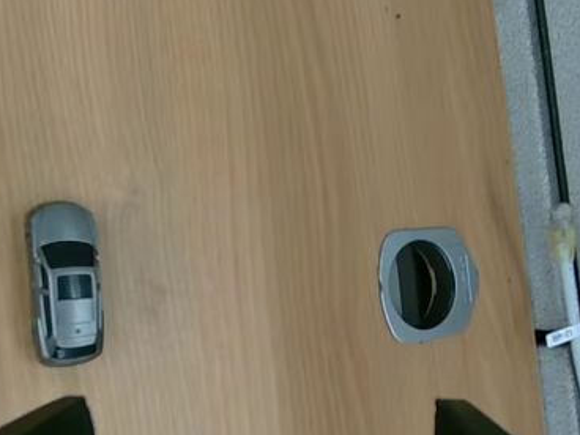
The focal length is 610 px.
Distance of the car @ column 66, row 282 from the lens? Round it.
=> 25cm
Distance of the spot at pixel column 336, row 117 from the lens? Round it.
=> 36cm
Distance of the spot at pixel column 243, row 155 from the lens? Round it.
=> 32cm
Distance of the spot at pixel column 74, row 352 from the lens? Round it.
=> 25cm
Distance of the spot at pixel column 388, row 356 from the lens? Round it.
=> 35cm
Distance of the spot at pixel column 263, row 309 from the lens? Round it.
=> 32cm
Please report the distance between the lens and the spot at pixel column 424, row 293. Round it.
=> 37cm
